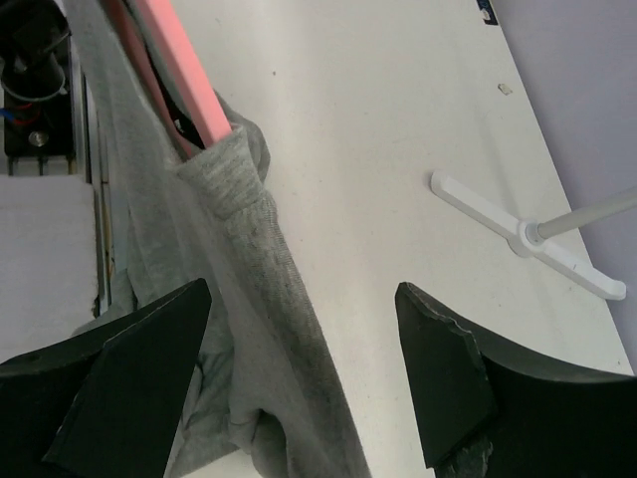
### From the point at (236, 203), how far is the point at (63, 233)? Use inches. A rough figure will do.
16 inches

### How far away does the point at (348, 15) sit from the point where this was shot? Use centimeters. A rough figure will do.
67 centimeters

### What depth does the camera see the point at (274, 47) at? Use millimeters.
604 millimeters

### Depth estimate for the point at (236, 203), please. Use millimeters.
121 millimeters

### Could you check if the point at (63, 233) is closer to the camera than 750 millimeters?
Yes

